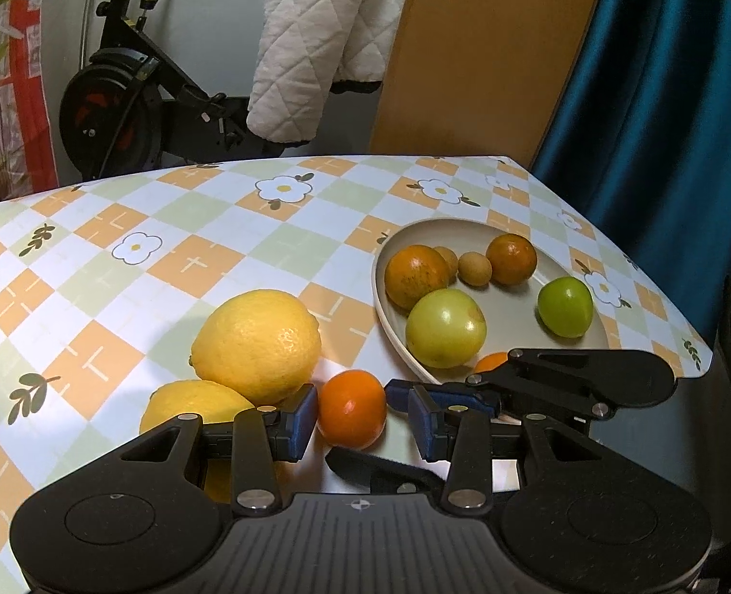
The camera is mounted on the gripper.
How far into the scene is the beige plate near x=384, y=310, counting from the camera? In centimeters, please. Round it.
23 centimetres
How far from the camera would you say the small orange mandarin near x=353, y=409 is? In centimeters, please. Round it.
16 centimetres
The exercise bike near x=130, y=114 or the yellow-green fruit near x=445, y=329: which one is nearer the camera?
The yellow-green fruit
